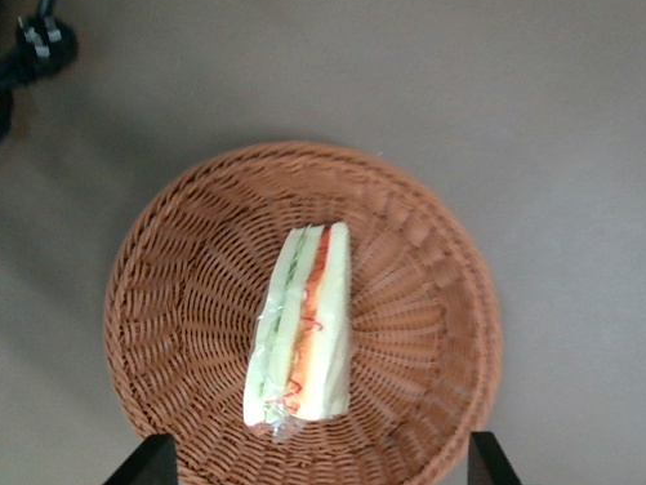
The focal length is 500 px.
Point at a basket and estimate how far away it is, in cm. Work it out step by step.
Position in the image: (178, 284)
Endpoints: (105, 334), (500, 334)
Apparent size = 500 - 105 = 395 px
Real size ≈ 29.3 cm
Depth = focal length * real size / apparent size = 500 * 29.3 / 395 = 37.1 cm
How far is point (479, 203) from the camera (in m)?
0.392
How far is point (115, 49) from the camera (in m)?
0.386
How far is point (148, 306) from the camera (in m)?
0.388
